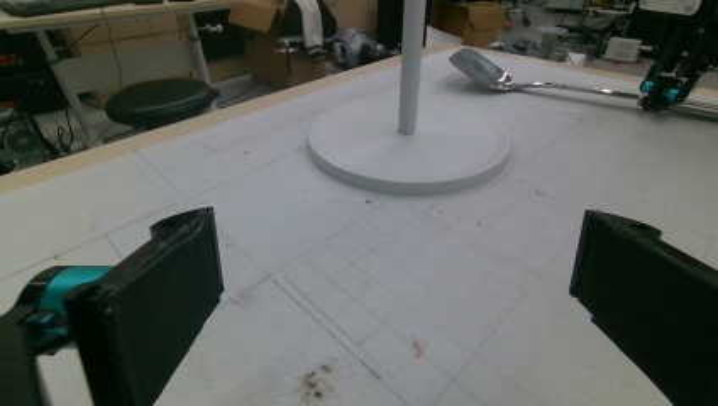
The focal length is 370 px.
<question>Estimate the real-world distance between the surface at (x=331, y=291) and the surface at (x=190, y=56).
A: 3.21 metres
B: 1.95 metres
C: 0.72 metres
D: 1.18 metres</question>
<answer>B: 1.95 metres</answer>
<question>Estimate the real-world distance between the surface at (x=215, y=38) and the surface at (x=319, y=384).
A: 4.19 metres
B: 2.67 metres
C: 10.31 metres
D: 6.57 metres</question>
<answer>B: 2.67 metres</answer>
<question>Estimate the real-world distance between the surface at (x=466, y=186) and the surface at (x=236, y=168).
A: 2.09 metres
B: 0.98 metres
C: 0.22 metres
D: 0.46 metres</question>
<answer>C: 0.22 metres</answer>
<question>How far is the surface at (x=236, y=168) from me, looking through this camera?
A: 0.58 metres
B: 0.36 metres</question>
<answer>B: 0.36 metres</answer>
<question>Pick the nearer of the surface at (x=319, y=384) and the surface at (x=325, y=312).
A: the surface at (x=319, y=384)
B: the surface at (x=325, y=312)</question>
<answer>A: the surface at (x=319, y=384)</answer>
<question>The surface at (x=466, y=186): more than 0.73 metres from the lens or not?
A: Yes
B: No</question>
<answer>B: No</answer>
